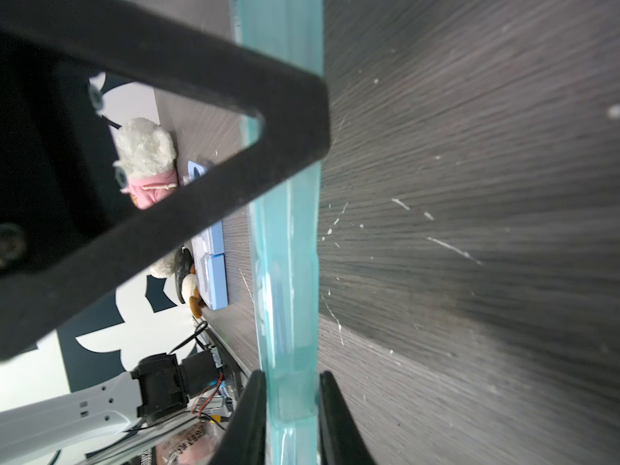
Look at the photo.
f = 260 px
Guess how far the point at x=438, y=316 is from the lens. 10.9 centimeters
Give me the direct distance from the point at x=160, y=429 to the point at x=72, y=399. 22.1 centimeters
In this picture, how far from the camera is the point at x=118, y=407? 33.6 centimeters
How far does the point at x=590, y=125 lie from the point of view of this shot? 6.6 centimeters
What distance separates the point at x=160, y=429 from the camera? 47.1 centimeters
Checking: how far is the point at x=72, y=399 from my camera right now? 30.8 centimeters
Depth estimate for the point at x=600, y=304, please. 7.0 centimeters
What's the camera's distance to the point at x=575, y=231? 7.1 centimeters
